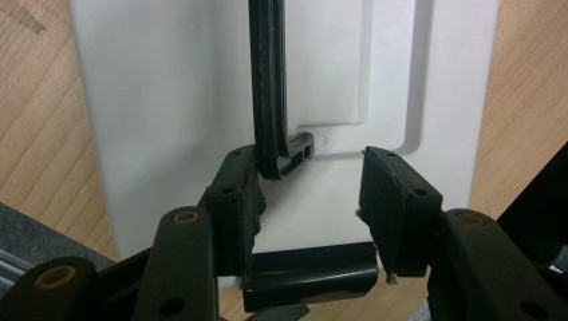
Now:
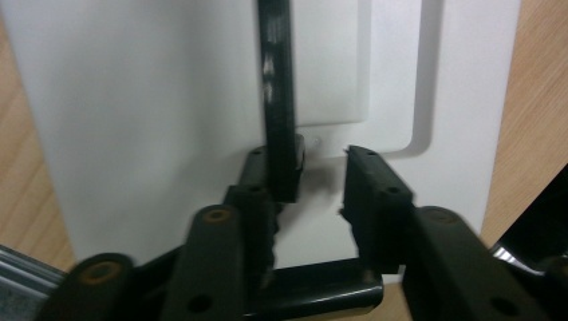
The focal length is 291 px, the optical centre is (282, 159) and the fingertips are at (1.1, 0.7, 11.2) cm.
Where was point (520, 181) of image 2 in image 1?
[500, 183]
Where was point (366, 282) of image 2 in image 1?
[360, 265]
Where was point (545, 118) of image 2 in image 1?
[522, 128]
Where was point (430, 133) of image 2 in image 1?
[419, 136]
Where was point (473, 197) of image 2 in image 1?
[457, 195]
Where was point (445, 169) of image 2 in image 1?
[432, 168]
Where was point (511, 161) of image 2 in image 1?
[492, 165]
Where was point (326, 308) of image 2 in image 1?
[318, 289]
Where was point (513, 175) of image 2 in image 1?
[494, 178]
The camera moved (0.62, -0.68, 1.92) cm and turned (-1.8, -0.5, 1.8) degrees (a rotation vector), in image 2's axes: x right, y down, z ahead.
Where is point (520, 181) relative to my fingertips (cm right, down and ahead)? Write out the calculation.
Same point in image 1: (500, 183)
Lens distortion: small
Without the rotation = (500, 183) rotated by (1.8, 0.5, -1.8) degrees = (504, 167)
Parallax in x = 504 − 520 = -16 px
Pixels from centre = 504 − 282 = 222 px
Depth = (focal length × move right − pixels from centre × move ahead) / parallax = (291 × 0.62 − 222 × 1.92) / (-16) = (180.42 − 426.24) / (-16) = -245.82 / (-16) = 15.4 cm
Right of the camera = (x − centre x) × depth / focal length = (520 − 282) × 15.4 / 291 = 12.6 cm
Down from the camera = (y − centre y) × depth / focal length = (181 − 159) × 15.4 / 291 = 1.2 cm
From the fingertips = (right, down, depth) − fingertips = (12.6, 1.2, 15.4) − (1.1, 0.7, 11.2) = (11.5, 0.5, 4.2) cm
Is that point where the fingertips would close? no
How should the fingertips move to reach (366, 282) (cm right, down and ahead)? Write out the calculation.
Same point in image 1: (360, 265)
Lens distortion: small
Without the rotation = (360, 265) rotated by (1.8, 0.5, -1.8) degrees = (365, 252)
Parallax in y = 252 − 282 = -30 px
Pixels from centre = 252 − 159 = 93 px
Depth = (focal length × move down − pixels from centre × move ahead) / parallax = (291 × (-0.68) − 93 × 1.92) / (-30) = (-197.88 − 178.56) / (-30) = -376.44 / (-30) = 12.5 cm
Right of the camera = (x − centre x) × depth / focal length = (366 − 282) × 12.5 / 291 = 3.6 cm
Down from the camera = (y − centre y) × depth / focal length = (282 − 159) × 12.5 / 291 = 5.3 cm
From the fingertips = (right, down, depth) − fingertips = (3.6, 5.3, 12.5) − (1.1, 0.7, 11.2) = (2.5, 4.6, 1.3) cm
Is that point where the fingertips would close? no
